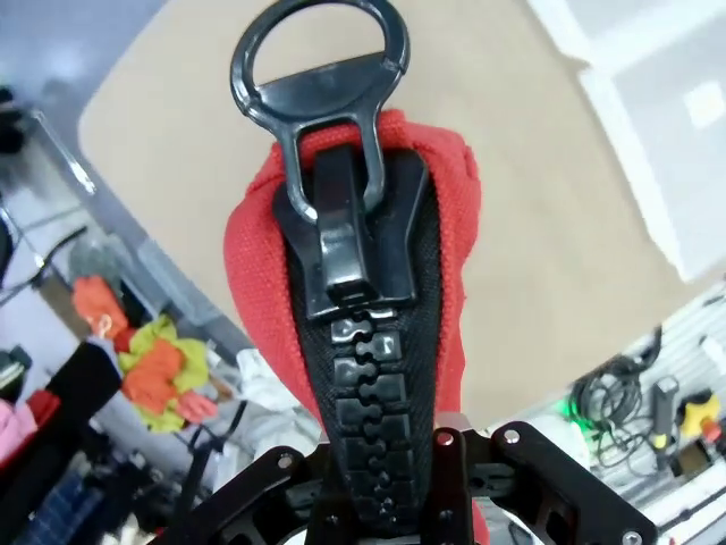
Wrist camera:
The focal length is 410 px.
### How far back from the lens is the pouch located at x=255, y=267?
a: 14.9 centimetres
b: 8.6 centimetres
b

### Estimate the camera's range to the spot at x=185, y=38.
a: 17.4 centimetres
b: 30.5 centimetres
b

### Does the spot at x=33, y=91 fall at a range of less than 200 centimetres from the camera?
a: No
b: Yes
b

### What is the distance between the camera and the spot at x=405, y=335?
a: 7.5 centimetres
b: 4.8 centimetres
a

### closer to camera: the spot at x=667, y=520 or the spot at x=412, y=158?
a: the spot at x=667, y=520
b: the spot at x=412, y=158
b

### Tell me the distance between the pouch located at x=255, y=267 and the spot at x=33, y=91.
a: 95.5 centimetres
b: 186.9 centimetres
b

